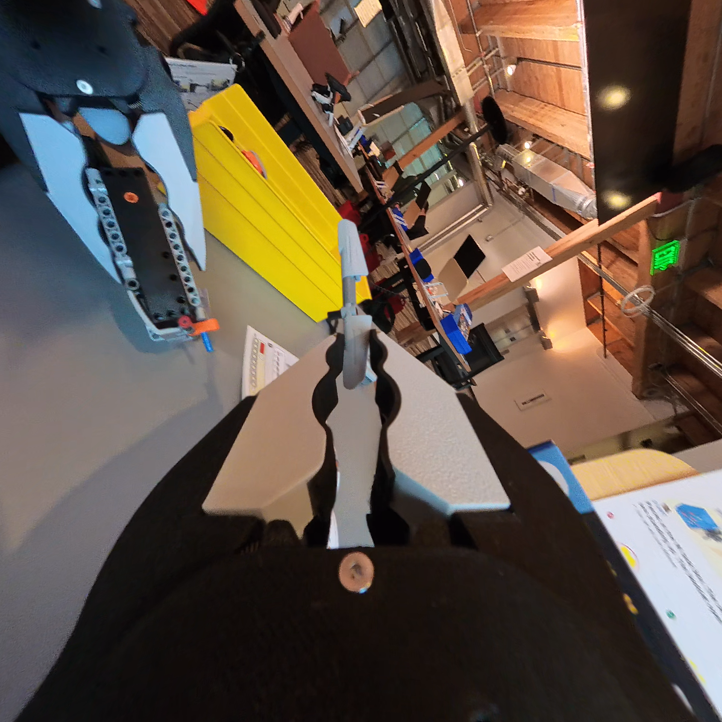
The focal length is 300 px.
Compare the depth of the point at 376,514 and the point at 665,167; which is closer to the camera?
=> The point at 376,514 is closer.
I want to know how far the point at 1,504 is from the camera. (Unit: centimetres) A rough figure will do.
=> Depth: 14 centimeters.
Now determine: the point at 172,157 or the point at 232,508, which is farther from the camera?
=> It would be the point at 172,157.
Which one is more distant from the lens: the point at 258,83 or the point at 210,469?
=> The more distant is the point at 258,83.
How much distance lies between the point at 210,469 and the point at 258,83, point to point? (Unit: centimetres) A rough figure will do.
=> Straight line: 181 centimeters.
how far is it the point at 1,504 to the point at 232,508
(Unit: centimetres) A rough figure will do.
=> I get 16 centimeters.
